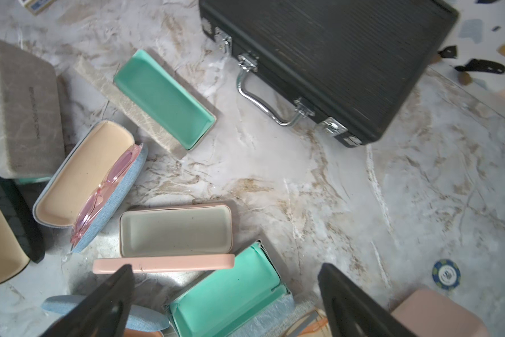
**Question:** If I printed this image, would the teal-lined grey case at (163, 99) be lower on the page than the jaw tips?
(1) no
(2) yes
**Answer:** 1

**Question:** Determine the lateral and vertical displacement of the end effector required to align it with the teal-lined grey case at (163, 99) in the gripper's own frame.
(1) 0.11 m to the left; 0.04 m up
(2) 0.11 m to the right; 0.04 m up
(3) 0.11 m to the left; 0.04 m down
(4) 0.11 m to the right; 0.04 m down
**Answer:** 1

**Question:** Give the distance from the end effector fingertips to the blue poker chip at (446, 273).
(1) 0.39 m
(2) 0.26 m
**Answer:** 1

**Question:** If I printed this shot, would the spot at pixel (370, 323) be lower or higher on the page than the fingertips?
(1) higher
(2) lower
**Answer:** 2

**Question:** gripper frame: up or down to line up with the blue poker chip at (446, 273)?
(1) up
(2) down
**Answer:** 2

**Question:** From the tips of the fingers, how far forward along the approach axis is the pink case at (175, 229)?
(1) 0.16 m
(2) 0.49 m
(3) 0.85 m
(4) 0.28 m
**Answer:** 1

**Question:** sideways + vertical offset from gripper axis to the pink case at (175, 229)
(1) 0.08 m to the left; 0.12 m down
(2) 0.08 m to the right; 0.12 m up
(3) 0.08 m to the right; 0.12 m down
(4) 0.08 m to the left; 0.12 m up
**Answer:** 1

